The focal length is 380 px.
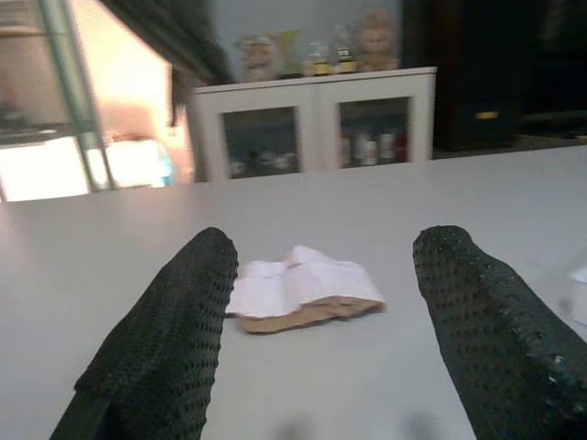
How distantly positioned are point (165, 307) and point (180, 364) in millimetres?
10

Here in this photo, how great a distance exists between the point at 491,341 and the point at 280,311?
0.216m

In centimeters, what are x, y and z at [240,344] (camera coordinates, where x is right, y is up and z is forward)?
(-3.6, -8.4, 24.8)

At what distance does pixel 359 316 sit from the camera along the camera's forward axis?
0.264m

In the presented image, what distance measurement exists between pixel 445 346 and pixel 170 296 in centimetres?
6.3

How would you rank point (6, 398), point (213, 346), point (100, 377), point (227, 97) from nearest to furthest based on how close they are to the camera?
point (100, 377)
point (213, 346)
point (6, 398)
point (227, 97)

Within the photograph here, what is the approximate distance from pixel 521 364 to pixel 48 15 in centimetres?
144.2

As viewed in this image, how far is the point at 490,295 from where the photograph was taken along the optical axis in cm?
6.8

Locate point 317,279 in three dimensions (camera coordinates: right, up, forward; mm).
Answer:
(19, -47, 293)

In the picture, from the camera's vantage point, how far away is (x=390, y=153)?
113.3 centimetres

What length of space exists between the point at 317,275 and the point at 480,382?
0.749ft

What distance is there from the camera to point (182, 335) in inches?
2.54

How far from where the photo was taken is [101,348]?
0.062m

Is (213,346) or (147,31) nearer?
(213,346)

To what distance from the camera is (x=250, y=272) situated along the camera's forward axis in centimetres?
33.2

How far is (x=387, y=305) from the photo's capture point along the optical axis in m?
0.273

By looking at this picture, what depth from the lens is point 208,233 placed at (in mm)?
94

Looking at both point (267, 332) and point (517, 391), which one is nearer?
point (517, 391)

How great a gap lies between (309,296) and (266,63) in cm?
102.4

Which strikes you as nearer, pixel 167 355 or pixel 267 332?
pixel 167 355

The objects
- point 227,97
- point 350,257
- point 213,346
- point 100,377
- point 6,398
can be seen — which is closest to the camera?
point 100,377

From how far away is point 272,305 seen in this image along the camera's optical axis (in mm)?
281

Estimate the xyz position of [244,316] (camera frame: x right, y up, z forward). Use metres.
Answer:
(-0.036, -0.071, 0.271)
